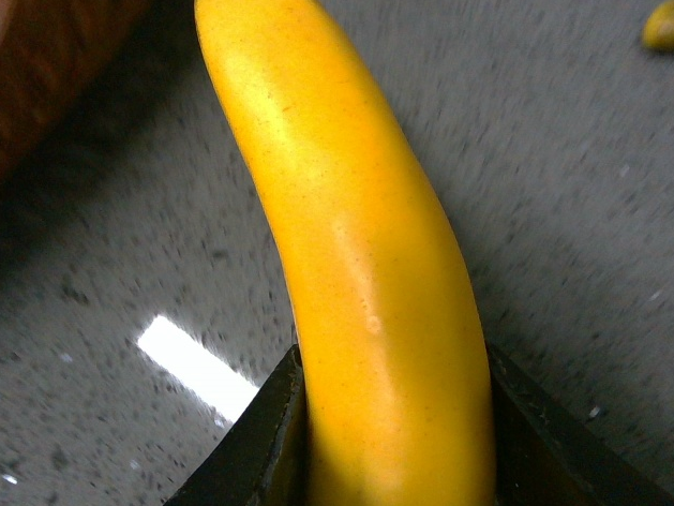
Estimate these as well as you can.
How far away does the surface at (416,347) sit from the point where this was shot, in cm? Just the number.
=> 7.1
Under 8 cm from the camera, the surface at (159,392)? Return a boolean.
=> False
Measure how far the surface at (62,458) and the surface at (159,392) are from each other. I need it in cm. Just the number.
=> 3.6
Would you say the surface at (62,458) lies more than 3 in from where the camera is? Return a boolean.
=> True
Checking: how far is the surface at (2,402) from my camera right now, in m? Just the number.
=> 0.142
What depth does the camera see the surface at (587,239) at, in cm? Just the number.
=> 14.3
